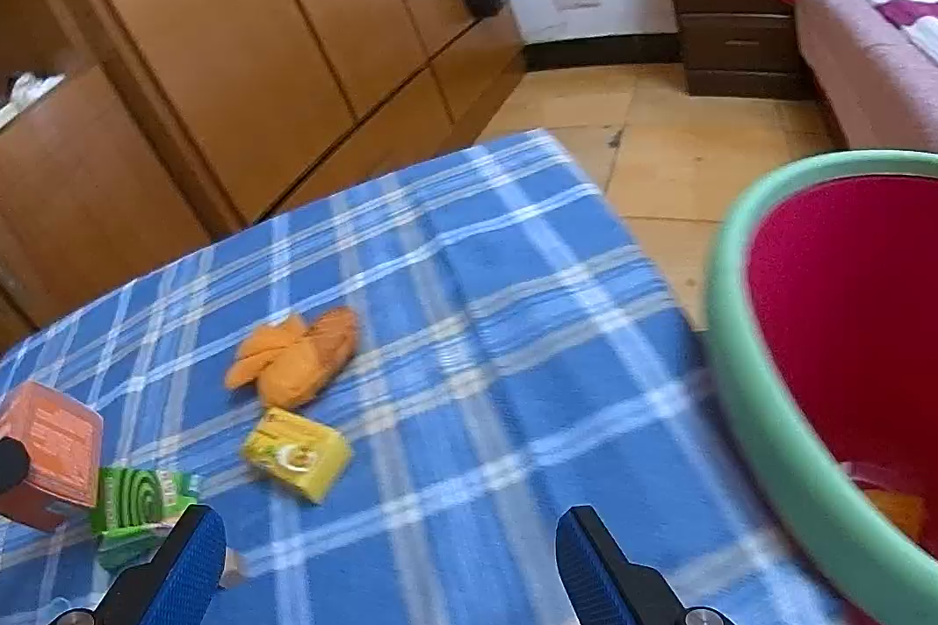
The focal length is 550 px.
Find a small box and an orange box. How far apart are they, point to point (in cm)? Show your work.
Small box: at (302, 452), depth ≈ 20.8 cm
Orange box: at (58, 433), depth ≈ 20.1 cm
Gap across the image ≈ 10.9 cm
Depth gap = 20.8 - 20.1 = 0.7 cm
Straight-line distance = √(gap across the image² + depth gap²) = √(10.9² + 0.7²) = 10.9 cm
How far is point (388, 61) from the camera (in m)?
1.168
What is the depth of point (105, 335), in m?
0.391
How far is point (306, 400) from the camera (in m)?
0.248
